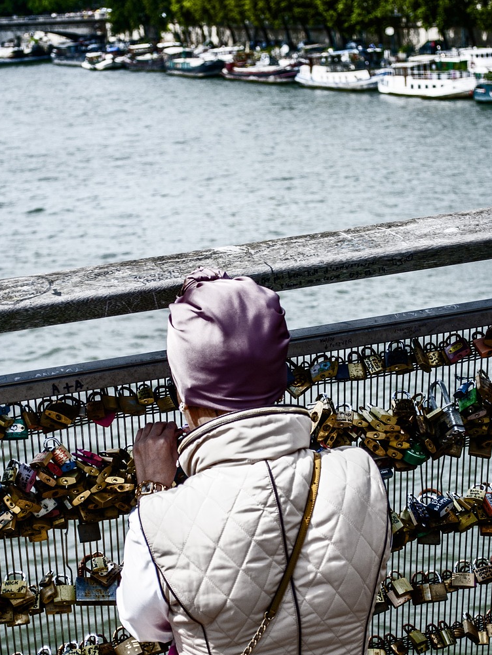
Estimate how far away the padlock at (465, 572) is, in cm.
243.6
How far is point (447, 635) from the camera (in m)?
2.49
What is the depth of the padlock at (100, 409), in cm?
199.5
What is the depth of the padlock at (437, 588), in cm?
244.3
